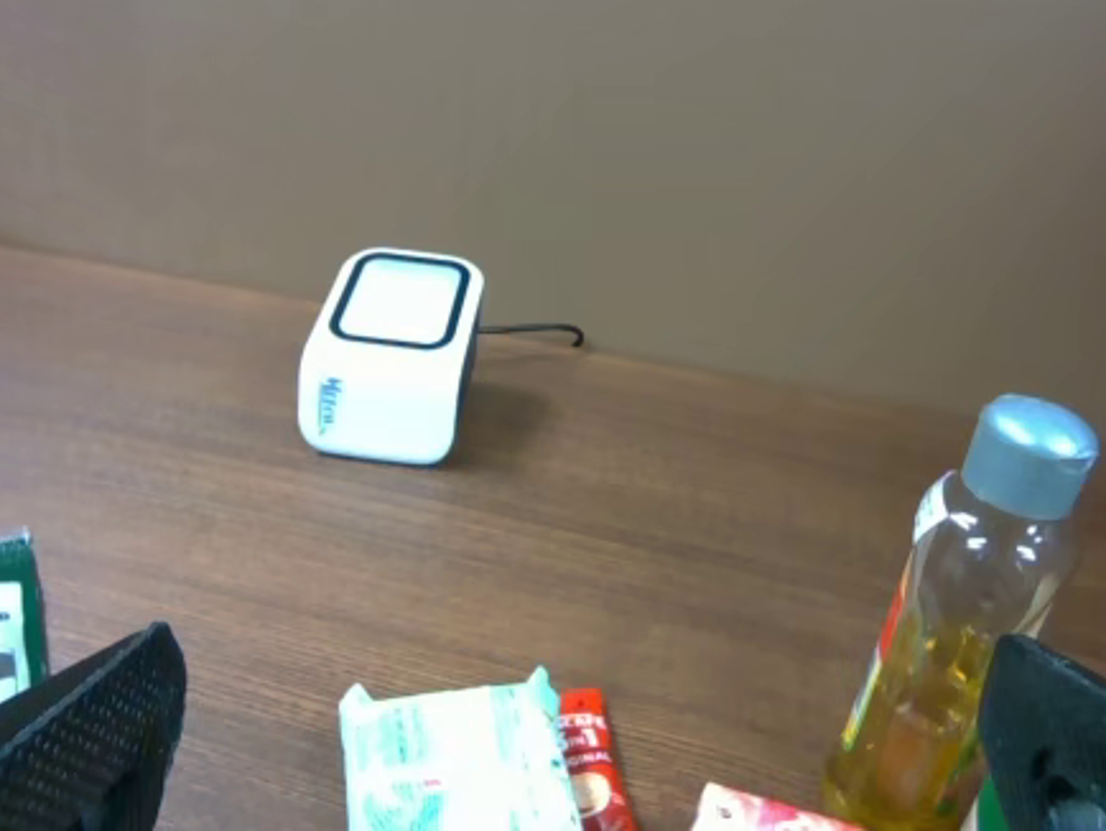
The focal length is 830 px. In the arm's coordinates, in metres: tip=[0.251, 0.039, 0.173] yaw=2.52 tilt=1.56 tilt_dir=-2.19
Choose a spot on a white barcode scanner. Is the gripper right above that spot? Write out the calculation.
White barcode scanner: at (396, 358)
Where the gripper would land: below the image
Gap right in the image ≈ -0.092 m
Gap up in the image ≈ 0.345 m
Image right, in the arm's axes = (cos(yaw), sin(yaw)) = (cos(2.52), sin(2.52)) = (-0.813, 0.582)
Image up, in the arm's axes = (-sin(yaw), cos(yaw)) = (-0.582, -0.813)
Move = gap right × image right + gap up × image up = -0.092 × (-0.813, 0.582) + 0.345 × (-0.582, -0.813) = (-0.126, -0.334) m
Target = tip + move = (0.251, 0.039) + (-0.126, -0.334) = (0.125, -0.295) m
Length of the move = √((-0.126)² + (-0.334)²) = 0.357 m
Lined up (within 0.02 m)? 0.357 ≥ 0.02, so no
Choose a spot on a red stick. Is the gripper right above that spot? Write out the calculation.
Red stick: at (592, 755)
Where the gripper would land: below the image
Gap right in the image ≈ 0.023 m
Gap up in the image ≈ 0.140 m
Image right, in the arm's axes = (cos(yaw), sin(yaw)) = (cos(2.52), sin(2.52)) = (-0.813, 0.582)
Image up, in the arm's axes = (-sin(yaw), cos(yaw)) = (-0.582, -0.813)
Move = gap right × image right + gap up × image up = 0.023 × (-0.813, 0.582) + 0.140 × (-0.582, -0.813) = (-0.100, -0.100) m
Target = tip + move = (0.251, 0.039) + (-0.100, -0.100) = (0.151, -0.061) m
Length of the move = √((-0.100)² + (-0.100)²) = 0.141 m
Lined up (within 0.02 m)? 0.141 ≥ 0.02, so no
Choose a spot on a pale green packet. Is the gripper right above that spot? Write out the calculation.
Pale green packet: at (444, 750)
Where the gripper would land: below the image
Gap right in the image ≈ -0.027 m
Gap up in the image ≈ 0.117 m
Image right, in the arm's axes = (cos(yaw), sin(yaw)) = (cos(2.52), sin(2.52)) = (-0.813, 0.582)
Image up, in the arm's axes = (-sin(yaw), cos(yaw)) = (-0.582, -0.813)
Move = gap right × image right + gap up × image up = -0.027 × (-0.813, 0.582) + 0.117 × (-0.582, -0.813) = (-0.046, -0.111) m
Target = tip + move = (0.251, 0.039) + (-0.046, -0.111) = (0.205, -0.072) m
Length of the move = √((-0.046)² + (-0.111)²) = 0.120 m
Lined up (within 0.02 m)? 0.120 ≥ 0.02, so no
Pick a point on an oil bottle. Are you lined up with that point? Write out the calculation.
Oil bottle: at (962, 628)
Where the gripper would land: below the image
Gap right in the image ≈ 0.121 m
Gap up in the image ≈ 0.116 m
Image right, in the arm's axes = (cos(yaw), sin(yaw)) = (cos(2.52), sin(2.52)) = (-0.813, 0.582)
Image up, in the arm's axes = (-sin(yaw), cos(yaw)) = (-0.582, -0.813)
Move = gap right × image right + gap up × image up = 0.121 × (-0.813, 0.582) + 0.116 × (-0.582, -0.813) = (-0.166, -0.024) m
Target = tip + move = (0.251, 0.039) + (-0.166, -0.024) = (0.085, 0.015) m
Length of the move = √((-0.166)² + (-0.024)²) = 0.168 m
Lined up (within 0.02 m)? 0.168 ≥ 0.02, so no
